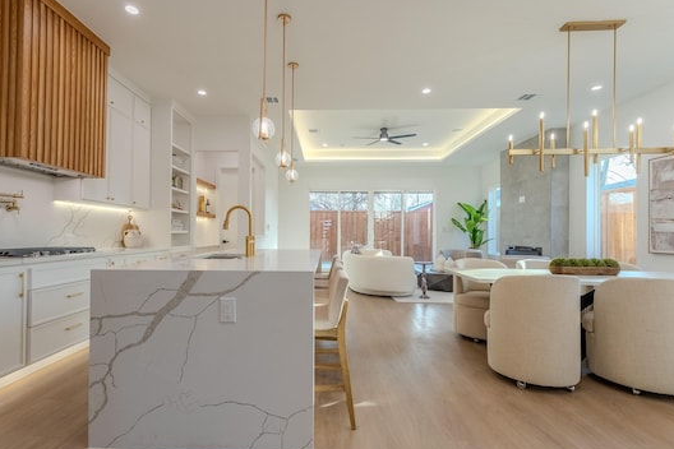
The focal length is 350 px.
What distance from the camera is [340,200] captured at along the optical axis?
933 centimetres

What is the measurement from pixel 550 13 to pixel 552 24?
0.62 feet

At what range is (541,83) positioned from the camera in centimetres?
433

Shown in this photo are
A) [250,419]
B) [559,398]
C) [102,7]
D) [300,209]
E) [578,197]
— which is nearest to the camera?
[250,419]

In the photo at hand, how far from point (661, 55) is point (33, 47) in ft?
18.6

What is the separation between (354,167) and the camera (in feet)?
30.2

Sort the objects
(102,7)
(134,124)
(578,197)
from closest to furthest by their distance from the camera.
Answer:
(102,7)
(134,124)
(578,197)

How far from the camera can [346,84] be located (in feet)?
14.0

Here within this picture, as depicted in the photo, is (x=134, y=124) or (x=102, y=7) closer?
(x=102, y=7)

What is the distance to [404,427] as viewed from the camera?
1901mm

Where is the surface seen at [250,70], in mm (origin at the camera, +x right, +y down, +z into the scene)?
(-959, -1683, 3850)

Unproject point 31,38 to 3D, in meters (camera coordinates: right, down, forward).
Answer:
(-2.25, -1.36, 2.49)

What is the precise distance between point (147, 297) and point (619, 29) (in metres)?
4.29

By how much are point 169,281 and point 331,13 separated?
8.15 feet

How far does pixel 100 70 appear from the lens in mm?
3294

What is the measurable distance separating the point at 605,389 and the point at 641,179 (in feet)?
11.6

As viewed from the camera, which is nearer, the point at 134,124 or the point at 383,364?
the point at 383,364

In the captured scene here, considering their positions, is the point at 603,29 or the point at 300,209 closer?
the point at 603,29

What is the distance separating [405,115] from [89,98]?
468 cm

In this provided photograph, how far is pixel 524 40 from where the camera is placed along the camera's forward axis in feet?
11.1

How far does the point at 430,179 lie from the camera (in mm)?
9245

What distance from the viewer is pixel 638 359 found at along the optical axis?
2.40 metres

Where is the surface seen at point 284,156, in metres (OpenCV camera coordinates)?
(-0.56, -0.70, 3.58)
